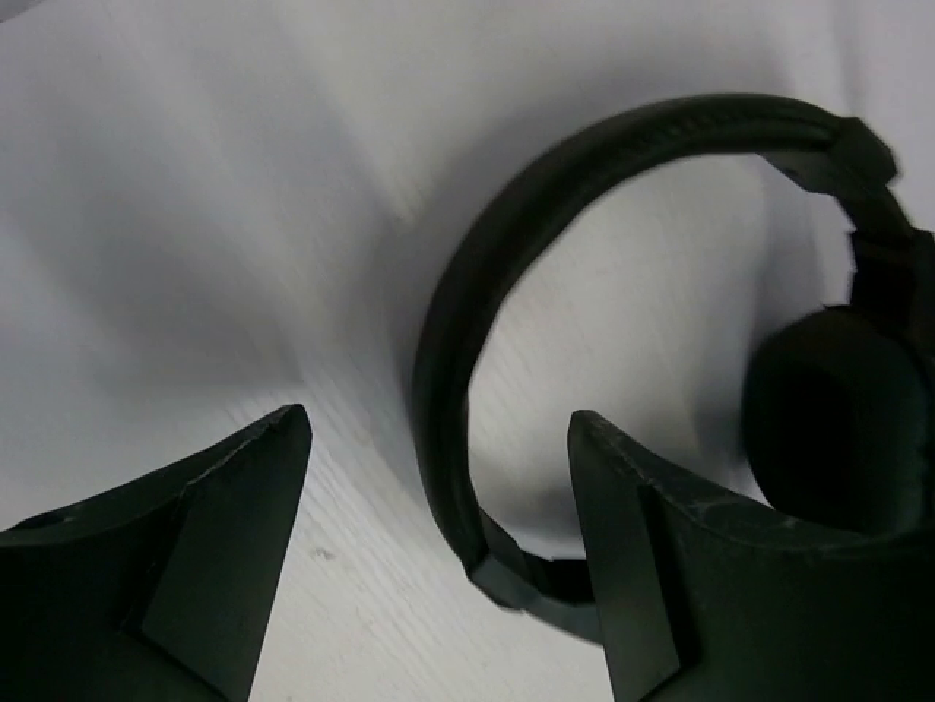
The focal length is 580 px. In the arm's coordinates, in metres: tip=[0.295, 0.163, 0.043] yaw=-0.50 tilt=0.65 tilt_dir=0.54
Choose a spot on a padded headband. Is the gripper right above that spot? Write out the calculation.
Padded headband: at (833, 157)
Going straight down, the gripper lands at: (436, 421)
Gap right in the image ≈ 0.103 m
Gap up in the image ≈ 0.066 m
Image right, in the arm's axes = (cos(yaw), sin(yaw)) = (cos(-0.50), sin(-0.50)) = (0.878, -0.479)
Image up, in the arm's axes = (-sin(yaw), cos(yaw)) = (0.479, 0.878)
Move = gap right * image right + gap up * image up = 0.103 * (0.878, -0.479) + 0.066 * (0.479, 0.878) = (0.122, 0.009) m
Target = tip + move = (0.295, 0.163) + (0.122, 0.009) = (0.417, 0.172) m
Distance to move = sqrt(0.122^2 + 0.009^2) = 0.122 m
Lined up (within 0.02 m)? 0.122 >= 0.02, so no
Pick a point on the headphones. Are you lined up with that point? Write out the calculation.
Headphones: at (839, 386)
Going straight down, the gripper lands at: (436, 421)
Gap right in the image ≈ 0.122 m
Gap up in the image ≈ 0.000 m
Image right, in the arm's axes = (cos(yaw), sin(yaw)) = (cos(-0.50), sin(-0.50)) = (0.878, -0.479)
Image up, in the arm's axes = (-sin(yaw), cos(yaw)) = (0.479, 0.878)
Move = gap right * image right + gap up * image up = 0.122 * (0.878, -0.479) + 0.000 * (0.479, 0.878) = (0.107, -0.058) m
Target = tip + move = (0.295, 0.163) + (0.107, -0.058) = (0.402, 0.105) m
Distance to move = sqrt(0.107^2 + (-0.058)^2) = 0.122 m
Lined up (within 0.02 m)? 0.122 >= 0.02, so no
